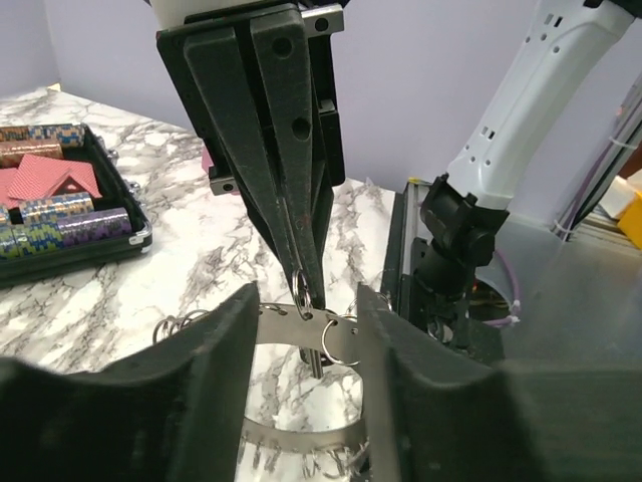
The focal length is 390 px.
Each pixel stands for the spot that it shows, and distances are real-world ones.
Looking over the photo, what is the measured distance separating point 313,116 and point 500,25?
21.93 inches

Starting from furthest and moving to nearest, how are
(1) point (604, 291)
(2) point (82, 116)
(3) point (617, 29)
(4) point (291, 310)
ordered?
(2) point (82, 116)
(1) point (604, 291)
(3) point (617, 29)
(4) point (291, 310)

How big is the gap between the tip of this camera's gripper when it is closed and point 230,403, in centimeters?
5.2

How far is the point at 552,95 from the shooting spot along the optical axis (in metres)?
0.35

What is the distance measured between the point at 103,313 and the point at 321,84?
1.035 feet

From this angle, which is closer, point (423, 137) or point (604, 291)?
point (604, 291)

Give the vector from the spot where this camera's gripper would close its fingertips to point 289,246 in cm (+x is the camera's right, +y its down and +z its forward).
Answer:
(-0.9, -1.8, 2.6)

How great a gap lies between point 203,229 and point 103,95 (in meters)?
0.49

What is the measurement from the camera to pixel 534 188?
708mm

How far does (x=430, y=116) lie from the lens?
0.69 meters

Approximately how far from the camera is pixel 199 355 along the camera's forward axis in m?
0.08

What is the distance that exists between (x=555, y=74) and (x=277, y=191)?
11.91 inches

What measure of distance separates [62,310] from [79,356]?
6.0 cm

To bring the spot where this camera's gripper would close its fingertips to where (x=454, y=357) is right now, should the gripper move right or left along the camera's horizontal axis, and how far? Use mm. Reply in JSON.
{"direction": "right", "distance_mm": 34}

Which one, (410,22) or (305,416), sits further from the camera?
(410,22)

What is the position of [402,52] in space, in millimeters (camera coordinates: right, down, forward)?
(129, -314, 637)

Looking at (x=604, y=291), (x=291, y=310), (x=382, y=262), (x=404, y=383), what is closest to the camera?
(x=404, y=383)

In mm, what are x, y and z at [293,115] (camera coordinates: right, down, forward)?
(-13, -54, 164)

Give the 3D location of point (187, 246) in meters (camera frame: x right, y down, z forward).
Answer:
(-0.168, 0.001, 0.482)

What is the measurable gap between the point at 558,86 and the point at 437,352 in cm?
35.5

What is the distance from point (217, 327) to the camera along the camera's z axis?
0.328 feet

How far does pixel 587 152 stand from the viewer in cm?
65.5

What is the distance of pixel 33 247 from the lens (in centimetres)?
37.7

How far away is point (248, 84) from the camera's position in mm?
161

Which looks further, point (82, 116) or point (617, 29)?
point (82, 116)

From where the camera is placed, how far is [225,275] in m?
0.46

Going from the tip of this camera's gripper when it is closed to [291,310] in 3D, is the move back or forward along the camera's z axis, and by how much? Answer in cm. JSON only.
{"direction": "forward", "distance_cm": 3.2}
